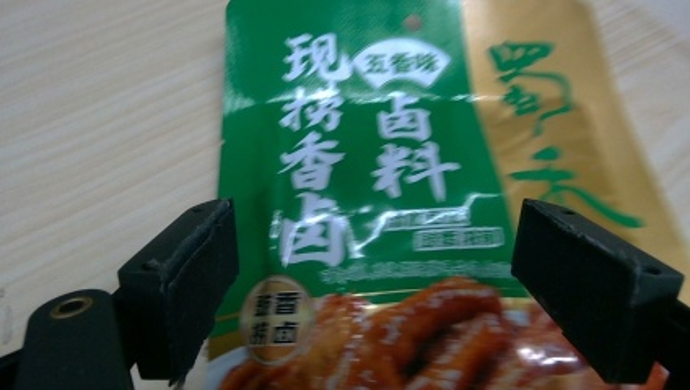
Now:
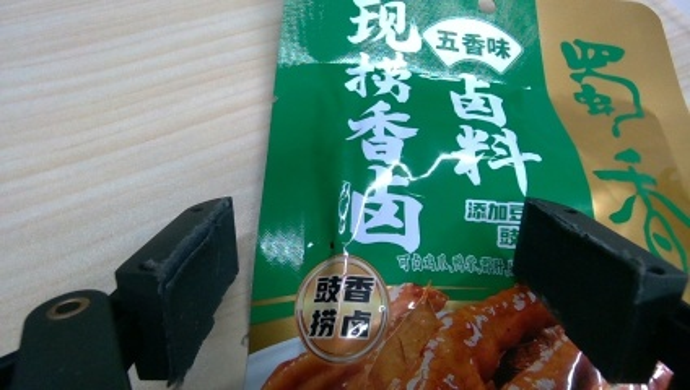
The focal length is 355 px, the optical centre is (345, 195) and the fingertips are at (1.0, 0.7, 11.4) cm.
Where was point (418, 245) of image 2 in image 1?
[341, 259]
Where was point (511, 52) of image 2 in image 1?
[439, 64]
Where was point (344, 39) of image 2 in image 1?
[279, 79]
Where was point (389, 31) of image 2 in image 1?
[321, 64]
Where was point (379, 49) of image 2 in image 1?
[313, 82]
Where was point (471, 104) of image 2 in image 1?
[397, 122]
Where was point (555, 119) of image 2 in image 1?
[476, 126]
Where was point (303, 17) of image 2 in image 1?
[242, 63]
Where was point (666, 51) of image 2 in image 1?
[595, 39]
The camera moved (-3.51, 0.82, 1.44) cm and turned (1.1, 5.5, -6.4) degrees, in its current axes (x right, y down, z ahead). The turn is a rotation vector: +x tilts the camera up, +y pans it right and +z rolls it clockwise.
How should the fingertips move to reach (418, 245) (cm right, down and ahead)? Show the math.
Match in image 1: (341, 259)
Lens distortion: small
With the camera's turn undone = (341, 259) rotated by (-1.1, -5.5, 6.4) degrees = (299, 264)
Disparity in x = 299 - 418 = -119 px
Pixels from centre = 299 - 345 = -46 px
Depth = (focal length * move right - pixels from centre * move ahead) / disparity = (355 * (-3.51) - (-46) * 1.44) / (-119) = (-1246.05 - (-66.24)) / (-119) = -1179.81 / (-119) = 9.9 cm
Right of the camera = (x - centre x) * depth / focal length = (418 - 345) * 9.9 / 355 = 2.0 cm
Down from the camera = (y - centre y) * depth / focal length = (245 - 195) * 9.9 / 355 = 1.4 cm
From the fingertips = (right, down, depth) - fingertips = (2.0, 1.4, 9.9) - (1.0, 0.7, 11.4) = (1.0, 0.7, -1.5) cm
Between the fingers? yes
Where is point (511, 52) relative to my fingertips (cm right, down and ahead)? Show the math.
Match in image 1: (439, 64)
Lens distortion: small
With the camera's turn undone = (439, 64) rotated by (-1.1, -5.5, 6.4) degrees = (416, 84)
Disparity in x = 416 - 511 = -95 px
Pixels from centre = 416 - 345 = 71 px
Depth = (focal length * move right - pixels from centre * move ahead) / disparity = (355 * (-3.51) - 71 * 1.44) / (-95) = (-1246.05 - 102.24) / (-95) = -1348.29 / (-95) = 14.2 cm
Right of the camera = (x - centre x) * depth / focal length = (511 - 345) * 14.2 / 355 = 6.6 cm
Down from the camera = (y - centre y) * depth / focal length = (52 - 195) * 14.2 / 355 = -5.7 cm
From the fingertips = (right, down, depth) - fingertips = (6.6, -5.7, 14.2) - (1.0, 0.7, 11.4) = (5.6, -6.4, 2.8) cm
Between the fingers? no
